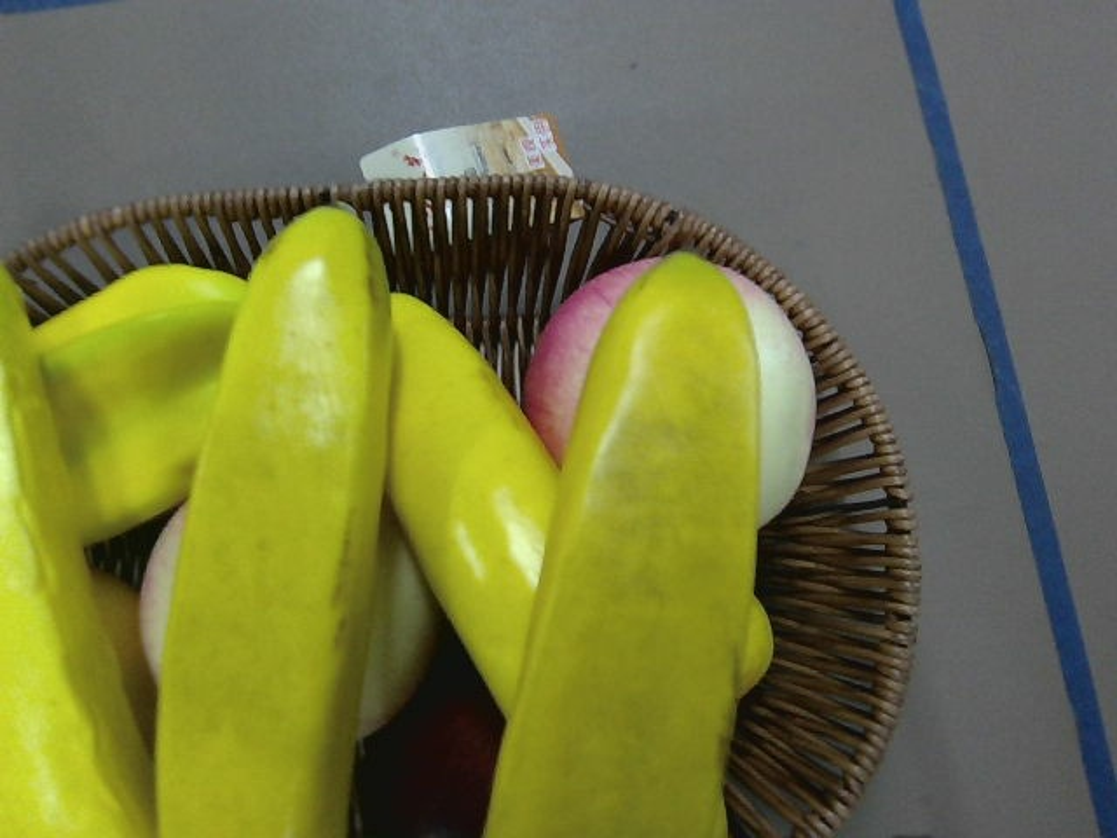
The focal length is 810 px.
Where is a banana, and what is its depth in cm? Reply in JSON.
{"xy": [266, 650], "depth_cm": 15.8}
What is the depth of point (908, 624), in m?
0.229
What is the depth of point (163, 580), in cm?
19.6
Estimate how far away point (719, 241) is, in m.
0.246
